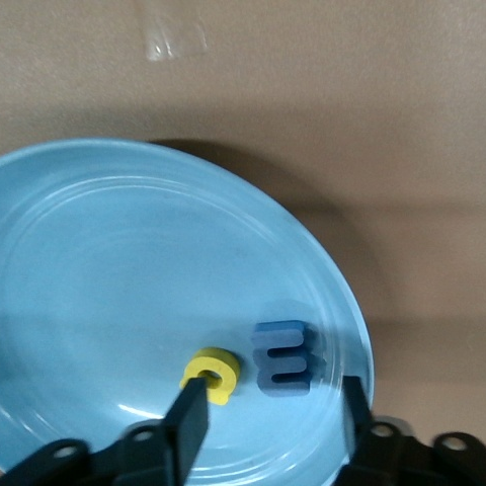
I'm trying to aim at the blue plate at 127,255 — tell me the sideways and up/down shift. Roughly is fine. Left: 6 cm / up: 6 cm.
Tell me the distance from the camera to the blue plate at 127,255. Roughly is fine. 17 cm.
